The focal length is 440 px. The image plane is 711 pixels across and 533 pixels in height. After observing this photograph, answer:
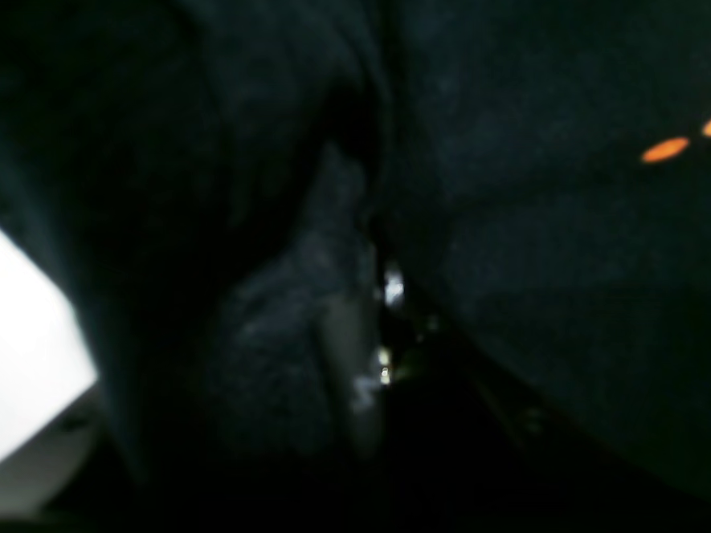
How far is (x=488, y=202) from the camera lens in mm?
123

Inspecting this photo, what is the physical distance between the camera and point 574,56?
125 mm

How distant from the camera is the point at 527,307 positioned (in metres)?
0.12

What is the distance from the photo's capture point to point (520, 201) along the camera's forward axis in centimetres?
12.5

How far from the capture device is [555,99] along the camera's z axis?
125mm

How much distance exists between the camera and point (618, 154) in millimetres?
129

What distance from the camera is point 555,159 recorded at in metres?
0.13

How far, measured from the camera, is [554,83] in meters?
0.12

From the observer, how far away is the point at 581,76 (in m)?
0.13
